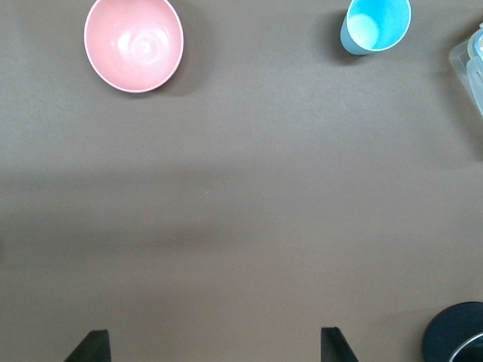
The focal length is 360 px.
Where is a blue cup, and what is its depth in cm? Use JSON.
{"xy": [377, 19], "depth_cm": 49.1}
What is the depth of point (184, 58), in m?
0.524
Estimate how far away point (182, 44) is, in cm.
47.6
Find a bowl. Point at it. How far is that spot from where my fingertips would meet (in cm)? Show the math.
Where the fingertips would meet: pixel (217, 332), depth ~ 16.4 cm
Bowl: pixel (132, 27), depth ~ 50.5 cm
Forward = object depth - fingertip depth = 50.5 - 16.4 = 34.1 cm
Right of the fingertips ~ -14.3 cm
Down from the fingertips ~ -30.8 cm
Distance = sqrt(forward**2 + right**2 + down**2) = sqrt(34.1**2 + (-14.3)**2 + (-30.8)**2) = 48.1 cm
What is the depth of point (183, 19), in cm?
51.3
